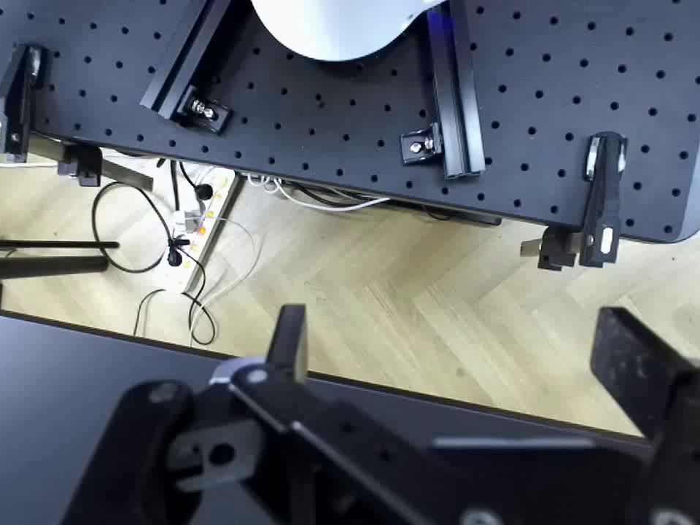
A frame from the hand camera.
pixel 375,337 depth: 1.296 meters
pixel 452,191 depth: 0.455 meters
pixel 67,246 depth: 1.356 meters
